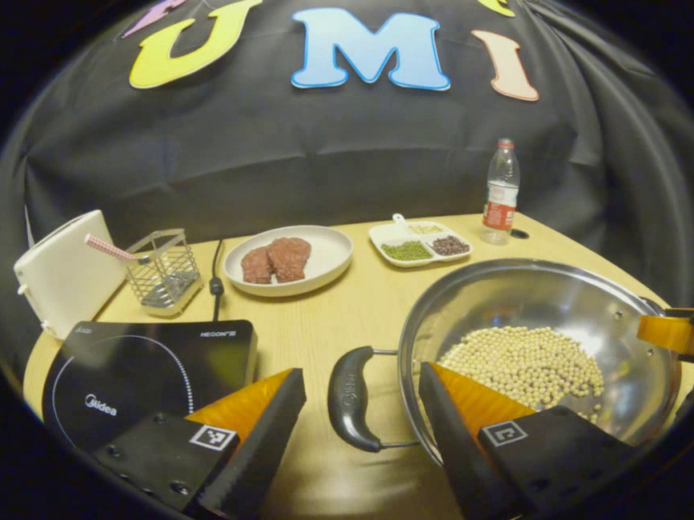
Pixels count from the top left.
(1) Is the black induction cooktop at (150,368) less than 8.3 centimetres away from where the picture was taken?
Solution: nope
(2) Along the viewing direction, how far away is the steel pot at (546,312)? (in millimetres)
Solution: approx. 216 millimetres
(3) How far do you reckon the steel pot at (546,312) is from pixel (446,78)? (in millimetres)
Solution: approx. 622 millimetres
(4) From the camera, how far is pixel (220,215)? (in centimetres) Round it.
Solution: approx. 54 centimetres
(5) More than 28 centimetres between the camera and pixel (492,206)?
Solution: yep
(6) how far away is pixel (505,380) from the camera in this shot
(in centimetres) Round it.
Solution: approx. 17 centimetres
